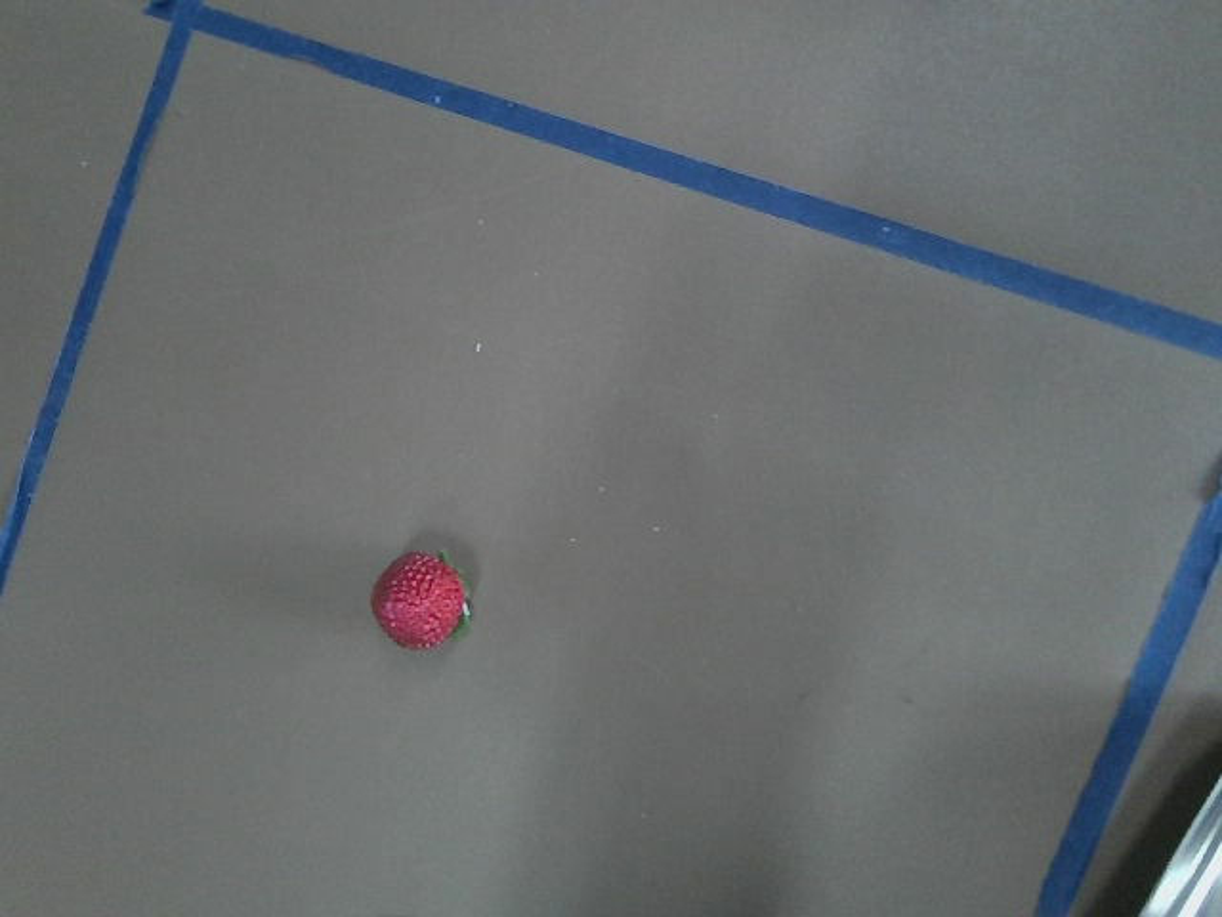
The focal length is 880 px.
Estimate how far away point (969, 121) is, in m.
0.279
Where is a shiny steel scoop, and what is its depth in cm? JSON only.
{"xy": [1177, 889], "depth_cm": 24.8}
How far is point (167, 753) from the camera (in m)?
0.338
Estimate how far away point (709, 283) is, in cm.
29.6
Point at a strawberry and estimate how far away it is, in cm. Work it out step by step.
Pixel: (422, 606)
Edge pixels: (384, 627), (457, 572)
Size in pixels = sqrt((457 - 384)^2 + (627 - 572)^2) = 91 px
Physical size ≈ 3.0 cm
Depth = focal length * physical size / size in pixels = 880 * 3.0 / 91 = 29.0 cm
